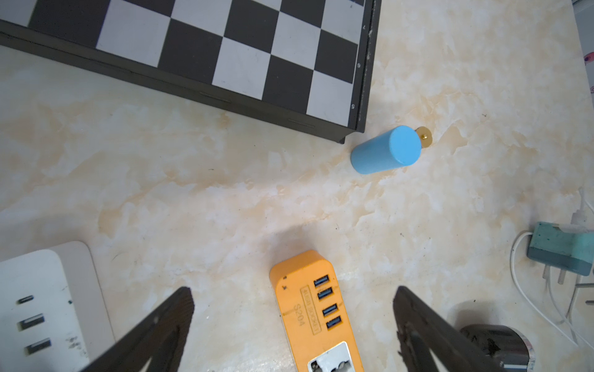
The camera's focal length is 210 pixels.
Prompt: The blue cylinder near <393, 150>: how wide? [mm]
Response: 27 mm.

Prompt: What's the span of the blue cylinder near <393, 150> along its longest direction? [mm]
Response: 60 mm.

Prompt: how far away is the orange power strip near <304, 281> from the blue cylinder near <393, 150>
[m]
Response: 0.114 m.

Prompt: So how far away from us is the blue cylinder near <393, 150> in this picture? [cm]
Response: 15.5 cm.

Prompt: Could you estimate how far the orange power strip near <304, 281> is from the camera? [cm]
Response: 15.9 cm.

